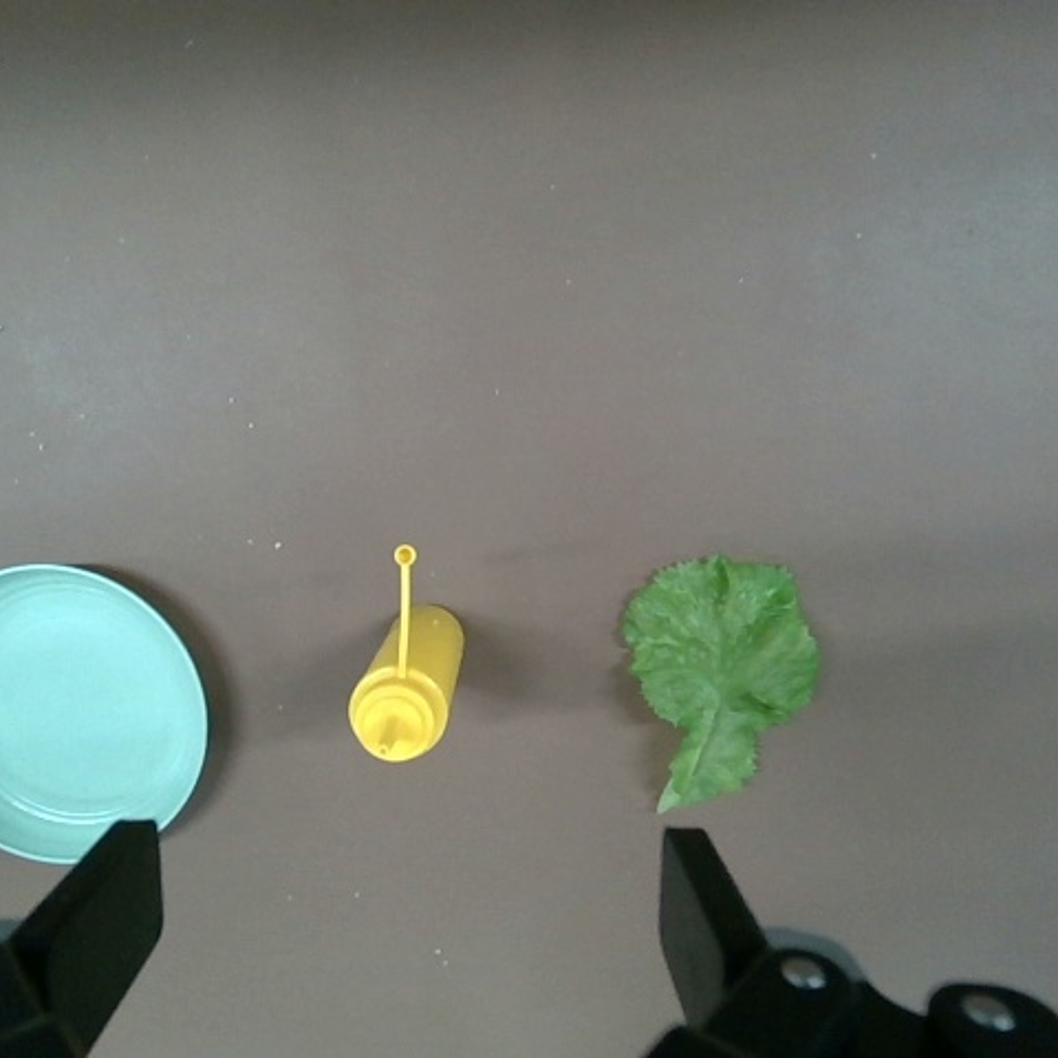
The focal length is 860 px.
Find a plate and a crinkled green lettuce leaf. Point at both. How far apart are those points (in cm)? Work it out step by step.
Plate: at (56, 699), depth: about 56.1 cm
Crinkled green lettuce leaf: at (721, 644), depth: about 53.2 cm
Gap across the image: about 43.3 cm
Depth gap = 56.1 - 53.2 = 2.9 cm
Distance = sqrt(gap across the image^2 + depth gap^2) = sqrt(43.3^2 + 2.9^2) = 43.4 cm
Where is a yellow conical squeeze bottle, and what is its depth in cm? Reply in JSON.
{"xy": [397, 710], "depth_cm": 39.7}
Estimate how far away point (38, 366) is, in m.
0.537
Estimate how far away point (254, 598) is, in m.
0.550
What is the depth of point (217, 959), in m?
0.585
